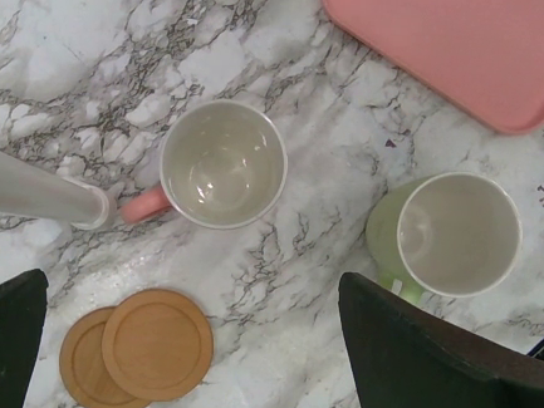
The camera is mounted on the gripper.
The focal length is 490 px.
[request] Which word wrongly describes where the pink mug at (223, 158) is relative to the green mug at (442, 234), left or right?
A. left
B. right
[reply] B. right
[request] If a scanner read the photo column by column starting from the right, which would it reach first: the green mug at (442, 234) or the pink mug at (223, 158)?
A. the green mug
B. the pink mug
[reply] A. the green mug
